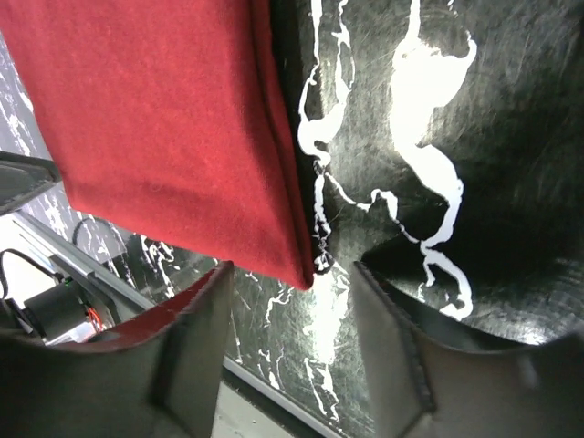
**Guess how far the surface at (x=359, y=405) is from the lens. Reply in plain English.**
0.192 m.

**From where this photo was taken, how far away is the surface at (x=218, y=95)? Reply in plain English.**
Its depth is about 0.132 m.

**Is the surface at (x=214, y=111) farther from the camera than the surface at (x=70, y=318), or is it the other way around? Reply in plain English.**
Probably the surface at (x=70, y=318).

**please estimate depth for the surface at (x=6, y=148)
Reply in plain English.**
That's 0.469 m.

**Depth estimate for the surface at (x=513, y=195), please. Reply in plain English.**
The depth is 0.102 m.

